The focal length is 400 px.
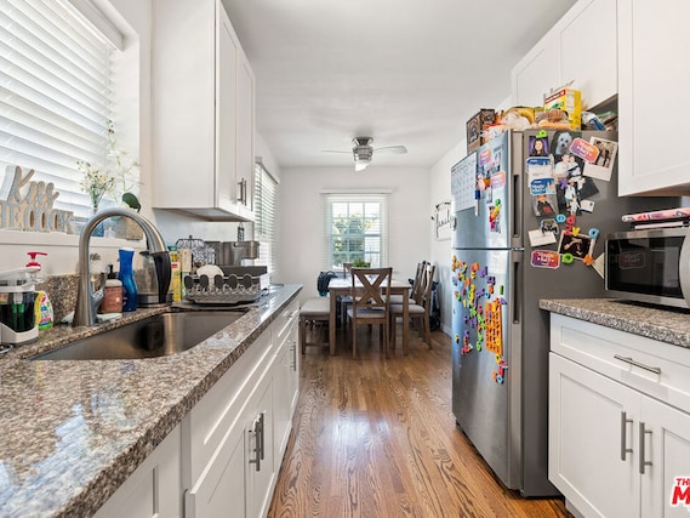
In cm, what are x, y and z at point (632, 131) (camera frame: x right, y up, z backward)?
(114, 50, -159)

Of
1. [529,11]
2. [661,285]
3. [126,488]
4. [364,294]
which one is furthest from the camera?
[364,294]

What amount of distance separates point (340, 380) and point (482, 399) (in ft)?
5.01

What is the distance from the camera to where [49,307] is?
1140mm

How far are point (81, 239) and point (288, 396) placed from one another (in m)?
1.29

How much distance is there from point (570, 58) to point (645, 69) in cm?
62

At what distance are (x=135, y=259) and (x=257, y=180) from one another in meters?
2.74

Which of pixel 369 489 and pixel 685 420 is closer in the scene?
pixel 685 420

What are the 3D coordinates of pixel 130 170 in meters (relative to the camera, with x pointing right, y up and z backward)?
(-0.98, 0.40, -1.80)

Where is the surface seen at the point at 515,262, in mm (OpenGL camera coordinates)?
(740, -16, -1735)

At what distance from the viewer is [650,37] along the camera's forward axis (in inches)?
59.3

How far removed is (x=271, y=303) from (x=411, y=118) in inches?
118

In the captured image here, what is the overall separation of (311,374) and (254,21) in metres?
2.69

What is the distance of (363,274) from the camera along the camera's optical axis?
162 inches

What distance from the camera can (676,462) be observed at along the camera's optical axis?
1.09 meters

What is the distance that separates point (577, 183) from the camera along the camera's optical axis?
170 centimetres

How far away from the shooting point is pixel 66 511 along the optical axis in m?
0.35

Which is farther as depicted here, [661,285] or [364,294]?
[364,294]

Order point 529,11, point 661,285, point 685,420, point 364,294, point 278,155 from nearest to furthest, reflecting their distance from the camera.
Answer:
point 685,420, point 661,285, point 529,11, point 364,294, point 278,155

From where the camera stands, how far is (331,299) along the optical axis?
4214 mm

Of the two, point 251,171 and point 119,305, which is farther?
point 251,171

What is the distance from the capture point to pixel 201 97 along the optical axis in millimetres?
1921

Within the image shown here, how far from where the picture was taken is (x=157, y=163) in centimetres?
195
